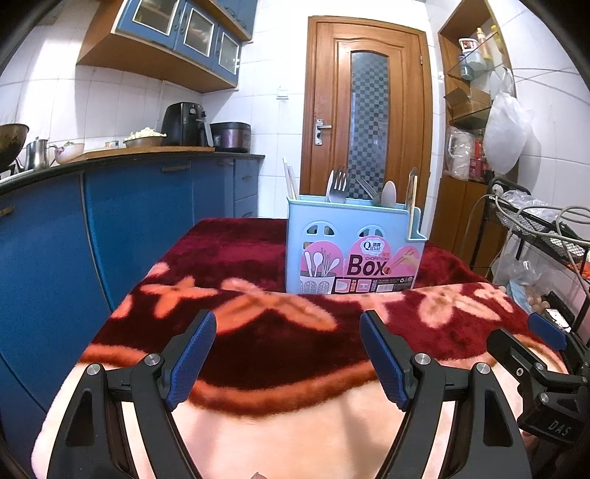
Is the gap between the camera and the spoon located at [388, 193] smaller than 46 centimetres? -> yes
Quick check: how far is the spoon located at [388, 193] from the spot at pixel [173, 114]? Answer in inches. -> approx. 45.1 inches
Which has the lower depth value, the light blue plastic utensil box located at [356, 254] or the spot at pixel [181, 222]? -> the light blue plastic utensil box located at [356, 254]
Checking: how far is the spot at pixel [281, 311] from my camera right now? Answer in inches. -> approx. 9.2 inches
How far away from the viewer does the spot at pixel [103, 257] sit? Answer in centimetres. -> approx. 44.9 centimetres
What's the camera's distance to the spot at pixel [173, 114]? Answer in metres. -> approx. 0.888 metres
